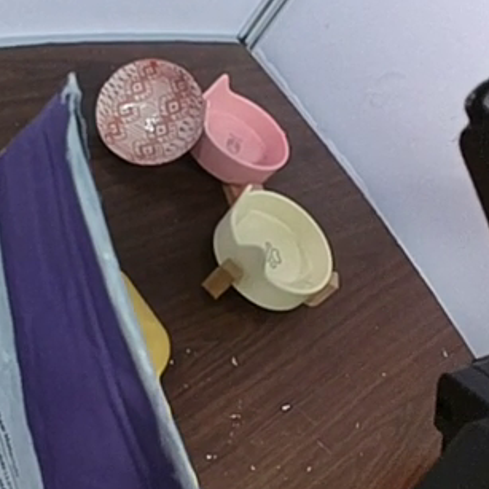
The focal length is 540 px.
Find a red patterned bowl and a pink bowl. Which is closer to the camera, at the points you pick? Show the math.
Red patterned bowl: at (150, 113), depth ≈ 58.2 cm
Pink bowl: at (246, 134), depth ≈ 65.9 cm
Depths: 58.2 < 65.9
Closer: red patterned bowl
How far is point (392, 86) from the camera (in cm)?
75.9
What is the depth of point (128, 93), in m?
0.565
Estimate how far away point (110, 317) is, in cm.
10.0
